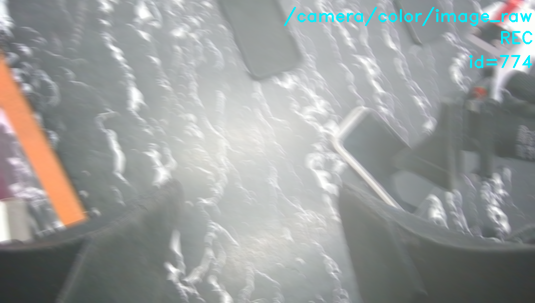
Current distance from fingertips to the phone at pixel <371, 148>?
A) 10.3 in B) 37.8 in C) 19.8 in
A
